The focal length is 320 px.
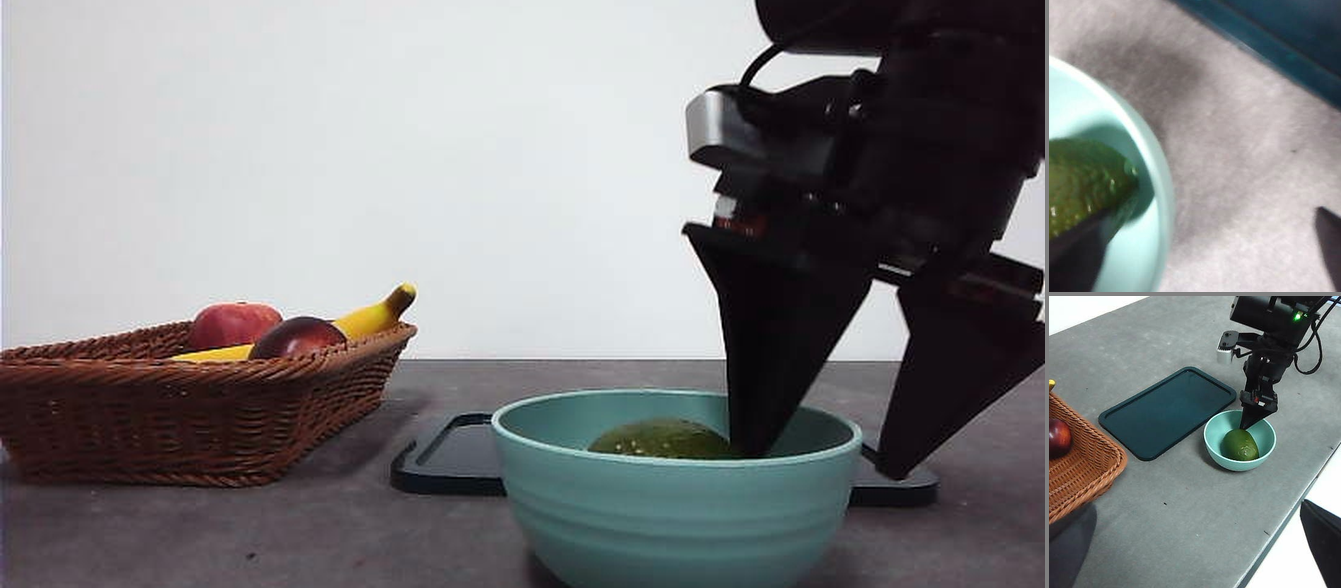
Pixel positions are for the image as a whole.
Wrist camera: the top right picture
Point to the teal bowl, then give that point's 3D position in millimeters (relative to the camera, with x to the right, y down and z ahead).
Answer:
(1158, 171), at (-12, 8, 102)

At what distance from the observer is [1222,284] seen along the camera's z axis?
0.16 m

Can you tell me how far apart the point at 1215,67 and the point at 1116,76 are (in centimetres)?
5.0

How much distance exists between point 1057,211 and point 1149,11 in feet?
0.33

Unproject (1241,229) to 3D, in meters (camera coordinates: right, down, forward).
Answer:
(0.022, 0.041, 0.155)

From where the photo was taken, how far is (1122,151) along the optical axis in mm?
157

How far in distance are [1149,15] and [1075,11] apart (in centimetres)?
3.9

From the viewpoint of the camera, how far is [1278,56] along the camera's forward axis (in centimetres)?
13.8

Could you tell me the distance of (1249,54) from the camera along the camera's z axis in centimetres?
14.4

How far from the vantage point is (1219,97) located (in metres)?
0.15

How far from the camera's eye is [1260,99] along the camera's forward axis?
0.15 metres

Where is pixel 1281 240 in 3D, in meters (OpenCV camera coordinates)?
(0.041, 0.045, 0.151)

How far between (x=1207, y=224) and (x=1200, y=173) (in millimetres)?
25

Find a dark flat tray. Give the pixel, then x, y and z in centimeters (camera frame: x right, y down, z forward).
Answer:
[1320,15], at (5.3, -5.6, 13.3)

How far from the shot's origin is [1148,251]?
0.485ft

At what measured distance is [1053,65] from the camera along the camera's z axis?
10.5cm
